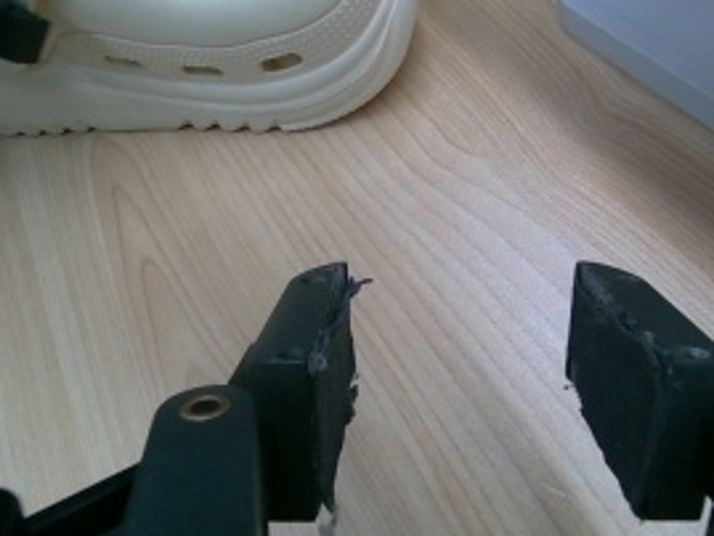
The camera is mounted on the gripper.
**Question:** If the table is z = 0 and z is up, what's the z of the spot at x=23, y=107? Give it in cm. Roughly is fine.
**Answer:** It's 2 centimetres up.

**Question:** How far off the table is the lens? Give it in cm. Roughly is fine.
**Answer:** The camera is at 17 centimetres.

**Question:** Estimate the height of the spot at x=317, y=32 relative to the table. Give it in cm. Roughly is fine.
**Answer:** It's 4 centimetres up.

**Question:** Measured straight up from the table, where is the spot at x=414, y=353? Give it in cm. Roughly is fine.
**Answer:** Its height is 0 centimetres.

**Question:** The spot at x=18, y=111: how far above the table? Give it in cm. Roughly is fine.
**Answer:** It's 2 centimetres up.

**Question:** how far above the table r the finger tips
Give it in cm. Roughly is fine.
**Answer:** The tips are 7 centimetres up.

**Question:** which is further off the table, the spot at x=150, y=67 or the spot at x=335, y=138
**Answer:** It's the spot at x=150, y=67.

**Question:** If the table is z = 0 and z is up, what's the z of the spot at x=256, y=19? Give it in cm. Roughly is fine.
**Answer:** Its height is 5 centimetres.

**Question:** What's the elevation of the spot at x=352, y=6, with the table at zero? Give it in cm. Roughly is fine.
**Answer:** Its height is 4 centimetres.

